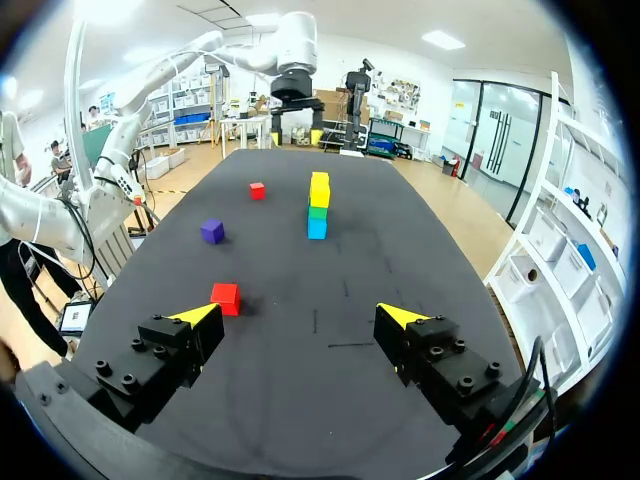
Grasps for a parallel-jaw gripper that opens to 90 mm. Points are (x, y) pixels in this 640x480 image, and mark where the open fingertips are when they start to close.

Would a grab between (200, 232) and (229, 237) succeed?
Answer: Yes

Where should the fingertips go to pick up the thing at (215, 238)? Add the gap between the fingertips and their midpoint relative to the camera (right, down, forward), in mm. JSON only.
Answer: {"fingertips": [[200, 233], [226, 239]], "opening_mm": 58, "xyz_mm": [-168, 6, 355]}

